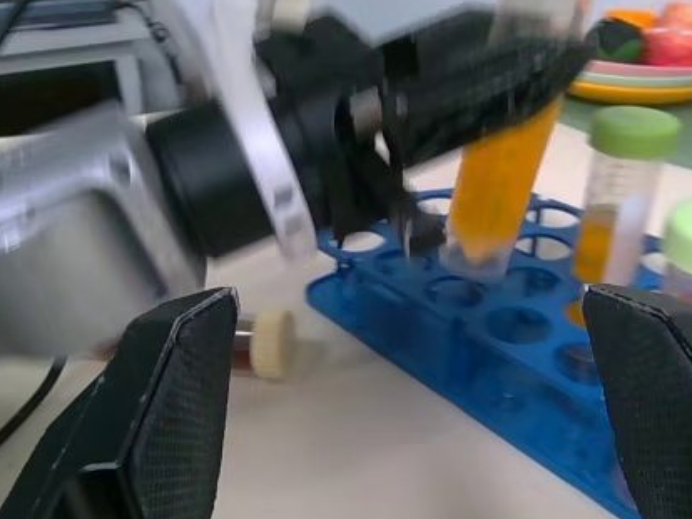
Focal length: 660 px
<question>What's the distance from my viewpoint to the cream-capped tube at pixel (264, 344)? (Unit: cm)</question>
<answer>Looks like 30.0cm.</answer>
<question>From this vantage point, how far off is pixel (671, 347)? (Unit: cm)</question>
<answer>About 7.6cm from the camera.</answer>
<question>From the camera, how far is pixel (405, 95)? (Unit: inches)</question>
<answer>Close to 6.9in.</answer>
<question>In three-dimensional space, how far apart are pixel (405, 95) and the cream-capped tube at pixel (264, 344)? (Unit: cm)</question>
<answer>My estimate is 15.7cm.</answer>
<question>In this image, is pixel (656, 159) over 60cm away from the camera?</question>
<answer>No.</answer>
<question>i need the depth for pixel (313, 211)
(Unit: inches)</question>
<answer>7.5in.</answer>
